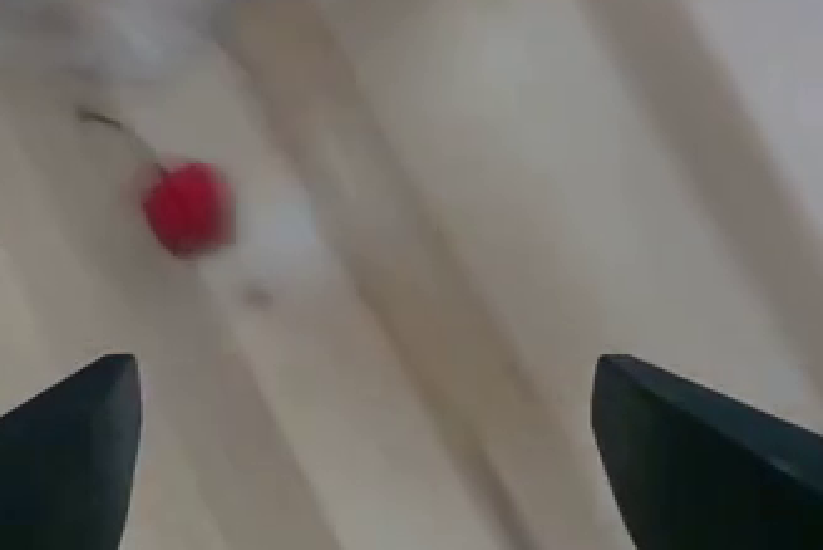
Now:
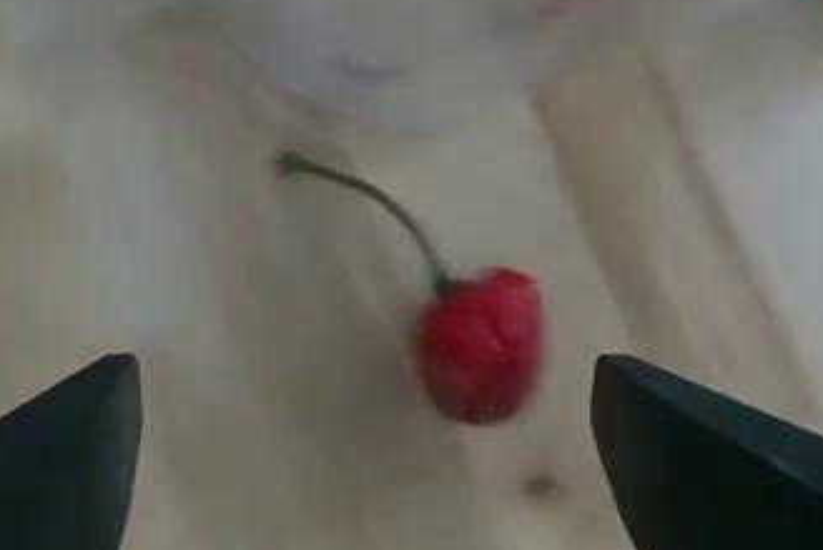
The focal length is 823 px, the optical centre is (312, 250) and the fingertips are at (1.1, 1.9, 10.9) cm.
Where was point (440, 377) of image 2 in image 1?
[165, 232]
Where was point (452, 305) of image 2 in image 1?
[166, 187]
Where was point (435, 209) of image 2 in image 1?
[173, 130]
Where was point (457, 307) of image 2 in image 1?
[169, 188]
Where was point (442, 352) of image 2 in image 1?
[160, 216]
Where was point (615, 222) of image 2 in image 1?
[296, 125]
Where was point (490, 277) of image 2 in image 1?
[187, 169]
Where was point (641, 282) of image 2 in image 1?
[315, 162]
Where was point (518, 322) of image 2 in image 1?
[209, 196]
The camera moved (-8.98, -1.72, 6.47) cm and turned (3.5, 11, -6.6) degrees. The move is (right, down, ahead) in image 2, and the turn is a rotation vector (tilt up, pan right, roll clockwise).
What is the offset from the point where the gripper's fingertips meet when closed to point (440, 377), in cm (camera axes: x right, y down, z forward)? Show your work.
In image 1: (165, 232)
Lens distortion: small
With the camera's turn undone = (165, 232) rotated by (-3.5, -11, 6.6) degrees = (-5, 256)
Disparity in x = -5 - 440 = -445 px
Pixels from centre = -5 - 312 = -317 px
Depth = (focal length × move right - pixels from centre × move ahead) / disparity = (823 × (-8.98) - (-317) × 6.47) / (-445) = (-7390.54 - (-2050.99)) / (-445) = -5339.55 / (-445) = 12.0 cm
Right of the camera = (x - centre x) × depth / focal length = (440 - 312) × 12.0 / 823 = 1.9 cm
Down from the camera = (y - centre y) × depth / focal length = (377 - 250) × 12.0 / 823 = 1.9 cm
From the fingertips = (right, down, depth) - fingertips = (1.9, 1.9, 12.0) - (1.1, 1.9, 10.9) = (0.8, 0.0, 1.1) cm
Between the fingers? maybe
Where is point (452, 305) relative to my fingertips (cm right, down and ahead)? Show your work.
In image 1: (166, 187)
Lens distortion: small
With the camera's turn undone = (166, 187) rotated by (-3.5, -11, 6.6) degrees = (2, 209)
Disparity in x = 2 - 452 = -450 px
Pixels from centre = 2 - 312 = -310 px
Depth = (focal length × move right - pixels from centre × move ahead) / disparity = (823 × (-8.98) - (-310) × 6.47) / (-450) = (-7390.54 - (-2005.7)) / (-450) = -5384.84 / (-450) = 12.0 cm
Right of the camera = (x - centre x) × depth / focal length = (452 - 312) × 12.0 / 823 = 2.0 cm
Down from the camera = (y - centre y) × depth / focal length = (305 - 250) × 12.0 / 823 = 0.8 cm
From the fingertips = (right, down, depth) - fingertips = (2.0, 0.8, 12.0) - (1.1, 1.9, 10.9) = (0.9, -1.1, 1.1) cm
Between the fingers? maybe
